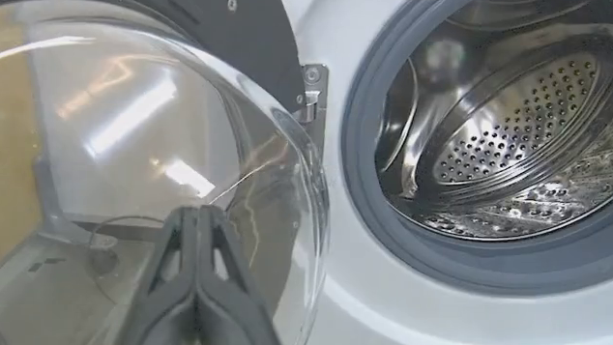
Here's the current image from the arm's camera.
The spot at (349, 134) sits 0.45m from the camera.
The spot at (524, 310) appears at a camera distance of 0.53m.
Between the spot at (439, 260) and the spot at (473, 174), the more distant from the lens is the spot at (473, 174).
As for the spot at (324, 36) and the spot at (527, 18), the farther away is the spot at (527, 18).
